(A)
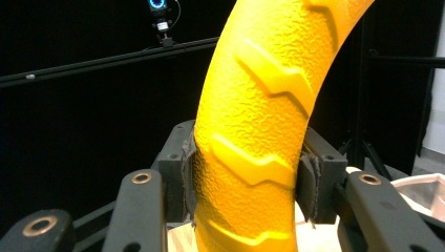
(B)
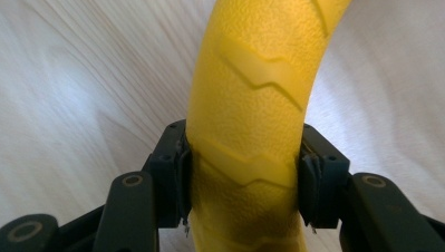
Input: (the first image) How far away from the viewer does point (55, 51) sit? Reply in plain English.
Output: Estimated at 91.2 centimeters.
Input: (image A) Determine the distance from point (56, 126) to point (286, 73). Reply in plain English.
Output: Estimated: 120.9 centimeters.
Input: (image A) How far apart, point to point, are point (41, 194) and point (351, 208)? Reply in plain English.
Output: roughly 140.0 centimeters
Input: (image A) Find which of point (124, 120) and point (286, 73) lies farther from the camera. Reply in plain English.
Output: The more distant is point (124, 120).
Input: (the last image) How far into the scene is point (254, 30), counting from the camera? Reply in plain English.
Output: It's roughly 6.1 centimeters from the lens.
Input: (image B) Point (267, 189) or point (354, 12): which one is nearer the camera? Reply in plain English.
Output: It looks like point (267, 189) is nearer.
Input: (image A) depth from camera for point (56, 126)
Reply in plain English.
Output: It's 100.8 centimeters away.
